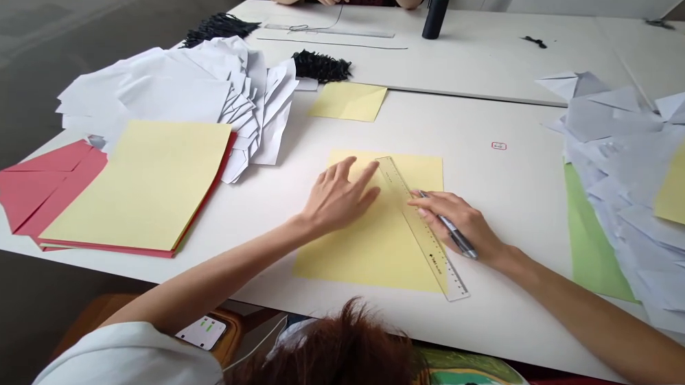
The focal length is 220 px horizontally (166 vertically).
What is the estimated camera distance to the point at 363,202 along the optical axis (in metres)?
0.309

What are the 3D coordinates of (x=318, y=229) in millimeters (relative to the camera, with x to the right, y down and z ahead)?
(-30, 64, 287)

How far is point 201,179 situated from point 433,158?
0.416 meters

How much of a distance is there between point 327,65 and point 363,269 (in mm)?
596

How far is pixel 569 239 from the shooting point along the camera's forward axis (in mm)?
300

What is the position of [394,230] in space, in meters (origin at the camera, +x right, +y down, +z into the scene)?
(0.080, 0.078, 0.324)

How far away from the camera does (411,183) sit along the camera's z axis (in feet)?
1.190

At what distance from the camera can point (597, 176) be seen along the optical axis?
338 millimetres

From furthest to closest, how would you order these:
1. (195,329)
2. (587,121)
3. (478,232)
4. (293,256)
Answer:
(195,329) > (587,121) > (293,256) > (478,232)

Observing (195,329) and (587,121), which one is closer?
(587,121)

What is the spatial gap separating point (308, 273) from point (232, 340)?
1.561 feet

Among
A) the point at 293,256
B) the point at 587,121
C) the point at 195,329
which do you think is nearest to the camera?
the point at 293,256

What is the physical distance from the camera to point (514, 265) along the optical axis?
0.777 feet

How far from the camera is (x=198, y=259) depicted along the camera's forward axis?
33.8cm

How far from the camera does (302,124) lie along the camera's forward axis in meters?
0.467

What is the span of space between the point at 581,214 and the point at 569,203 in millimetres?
28

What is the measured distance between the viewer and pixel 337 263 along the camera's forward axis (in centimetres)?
30.4

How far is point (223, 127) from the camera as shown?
425 mm

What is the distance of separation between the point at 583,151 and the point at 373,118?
0.408 meters

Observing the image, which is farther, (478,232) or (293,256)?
(293,256)

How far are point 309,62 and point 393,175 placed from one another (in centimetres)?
42.4

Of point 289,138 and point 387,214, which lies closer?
point 387,214

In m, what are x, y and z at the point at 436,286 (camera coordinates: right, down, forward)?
(0.126, 0.167, 0.277)
